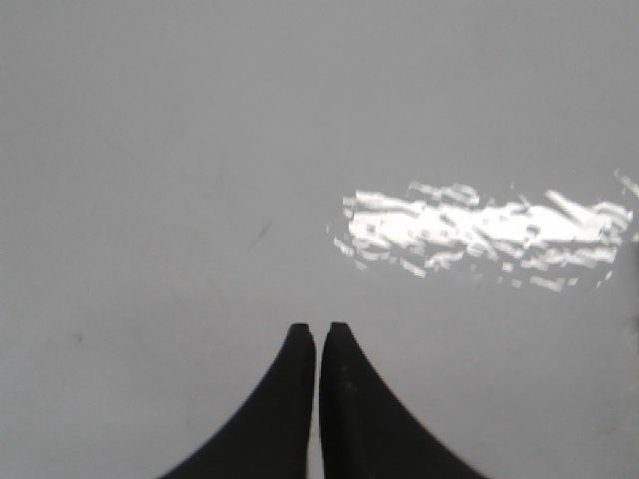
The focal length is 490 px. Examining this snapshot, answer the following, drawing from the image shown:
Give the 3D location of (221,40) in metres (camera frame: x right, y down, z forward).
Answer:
(-0.052, -0.095, 0.262)

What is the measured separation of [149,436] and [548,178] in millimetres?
205

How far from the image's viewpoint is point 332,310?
209 mm

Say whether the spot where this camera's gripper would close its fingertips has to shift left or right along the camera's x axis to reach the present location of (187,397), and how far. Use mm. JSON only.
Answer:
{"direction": "left", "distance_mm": 52}

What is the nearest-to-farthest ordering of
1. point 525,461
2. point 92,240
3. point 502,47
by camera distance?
point 525,461 → point 92,240 → point 502,47

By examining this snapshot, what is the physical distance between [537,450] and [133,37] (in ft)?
0.879

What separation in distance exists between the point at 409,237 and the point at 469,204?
0.032m

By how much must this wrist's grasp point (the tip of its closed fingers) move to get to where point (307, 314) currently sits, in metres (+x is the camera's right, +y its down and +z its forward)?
(-0.005, 0.007, 0.093)

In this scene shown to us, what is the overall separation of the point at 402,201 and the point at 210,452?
175mm

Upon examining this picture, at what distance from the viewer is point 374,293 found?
0.693 feet

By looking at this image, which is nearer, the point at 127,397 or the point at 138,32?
the point at 127,397

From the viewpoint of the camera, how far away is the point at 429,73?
9.98 inches

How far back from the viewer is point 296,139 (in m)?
0.240

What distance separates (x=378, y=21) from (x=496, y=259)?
0.465 ft

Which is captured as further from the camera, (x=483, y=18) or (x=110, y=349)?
(x=483, y=18)

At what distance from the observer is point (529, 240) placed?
0.219 meters

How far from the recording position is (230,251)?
219 millimetres

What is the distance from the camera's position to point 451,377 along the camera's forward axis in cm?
19.7

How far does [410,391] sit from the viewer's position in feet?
0.643

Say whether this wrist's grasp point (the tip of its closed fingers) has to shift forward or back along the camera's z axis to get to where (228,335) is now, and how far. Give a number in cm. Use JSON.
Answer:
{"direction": "forward", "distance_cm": 8.9}

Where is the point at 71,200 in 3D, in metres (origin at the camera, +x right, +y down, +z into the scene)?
(-0.115, -0.009, 0.229)

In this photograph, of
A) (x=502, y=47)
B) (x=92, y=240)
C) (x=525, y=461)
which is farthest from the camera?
(x=502, y=47)

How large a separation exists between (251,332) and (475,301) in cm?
9.5

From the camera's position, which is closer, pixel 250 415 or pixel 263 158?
pixel 250 415

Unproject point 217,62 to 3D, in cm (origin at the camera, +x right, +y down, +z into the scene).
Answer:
(-5.3, -8.2, 25.7)

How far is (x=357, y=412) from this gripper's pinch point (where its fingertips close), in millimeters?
40

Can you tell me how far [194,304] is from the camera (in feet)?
0.692
